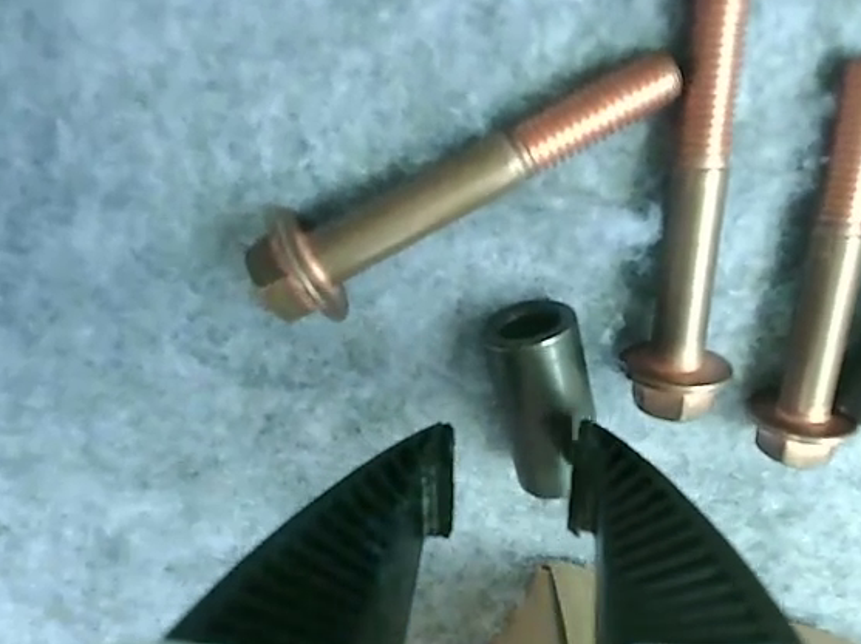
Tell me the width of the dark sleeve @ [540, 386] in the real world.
1.7 cm
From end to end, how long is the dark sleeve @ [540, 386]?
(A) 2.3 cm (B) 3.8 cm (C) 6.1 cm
(B)
